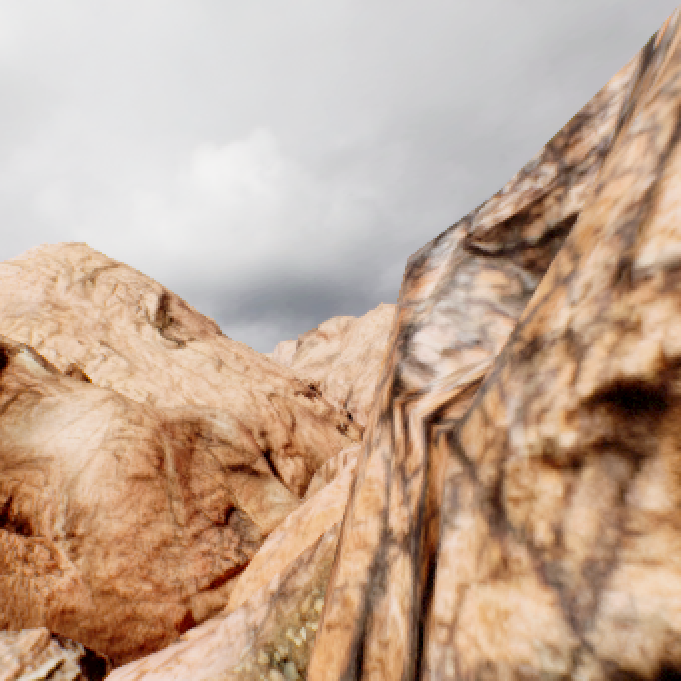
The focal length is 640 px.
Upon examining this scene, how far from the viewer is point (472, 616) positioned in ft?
11.8

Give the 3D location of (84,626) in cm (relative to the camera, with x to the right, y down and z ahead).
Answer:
(-649, 725, 1614)

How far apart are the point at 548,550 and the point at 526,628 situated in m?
0.41

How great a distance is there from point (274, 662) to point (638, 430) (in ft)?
38.2

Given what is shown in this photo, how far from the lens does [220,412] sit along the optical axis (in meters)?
22.0

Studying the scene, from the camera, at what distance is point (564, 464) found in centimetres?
338

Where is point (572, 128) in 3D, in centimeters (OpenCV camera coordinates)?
(260, -238, 723)

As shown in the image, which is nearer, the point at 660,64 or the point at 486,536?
the point at 486,536

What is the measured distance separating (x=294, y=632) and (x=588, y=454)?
10965 millimetres

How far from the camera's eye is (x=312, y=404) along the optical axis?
1132 inches

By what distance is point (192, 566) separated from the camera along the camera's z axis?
17.7 metres

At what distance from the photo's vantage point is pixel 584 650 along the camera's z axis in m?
3.11

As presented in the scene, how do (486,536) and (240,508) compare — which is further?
(240,508)

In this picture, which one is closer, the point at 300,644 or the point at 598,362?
the point at 598,362

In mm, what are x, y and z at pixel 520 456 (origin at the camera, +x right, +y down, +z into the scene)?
(1021, 663, 3659)

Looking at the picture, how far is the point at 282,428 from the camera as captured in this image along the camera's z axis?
25.0m

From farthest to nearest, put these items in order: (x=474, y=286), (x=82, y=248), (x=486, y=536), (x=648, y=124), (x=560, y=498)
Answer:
(x=82, y=248) → (x=474, y=286) → (x=648, y=124) → (x=486, y=536) → (x=560, y=498)

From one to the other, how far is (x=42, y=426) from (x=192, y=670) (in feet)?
26.9

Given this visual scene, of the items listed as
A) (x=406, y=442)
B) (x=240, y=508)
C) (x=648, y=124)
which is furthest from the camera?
(x=240, y=508)

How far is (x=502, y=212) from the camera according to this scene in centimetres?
733

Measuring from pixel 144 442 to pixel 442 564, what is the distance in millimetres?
15811

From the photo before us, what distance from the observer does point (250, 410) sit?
24821mm

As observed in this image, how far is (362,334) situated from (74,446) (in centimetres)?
5621
